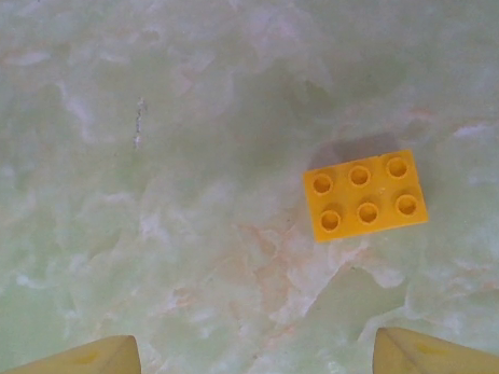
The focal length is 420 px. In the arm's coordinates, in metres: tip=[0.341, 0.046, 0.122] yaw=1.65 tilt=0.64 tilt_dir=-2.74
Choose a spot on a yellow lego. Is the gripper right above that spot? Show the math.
Yellow lego: at (372, 194)
Going straight down, the gripper lands at: (306, 301)
Gap right in the picture ≈ 0.032 m
Gap up in the picture ≈ 0.047 m
Picture right, in the arm's axes = (cos(yaw), sin(yaw)) = (cos(1.65), sin(1.65)) = (-0.079, 0.997)
Picture up, in the arm's axes = (-sin(yaw), cos(yaw)) = (-0.997, -0.079)
Move = gap right × picture right + gap up × picture up = 0.032 × (-0.079, 0.997) + 0.047 × (-0.997, -0.079) = (-0.049, 0.028) m
Goal = tip + move = (0.341, 0.046) + (-0.049, 0.028) = (0.292, 0.074) m
Distance to move = √((-0.049)² + 0.028²) = 0.056 m
Lined up (within 0.02 m)? 0.056 ≥ 0.02, so no
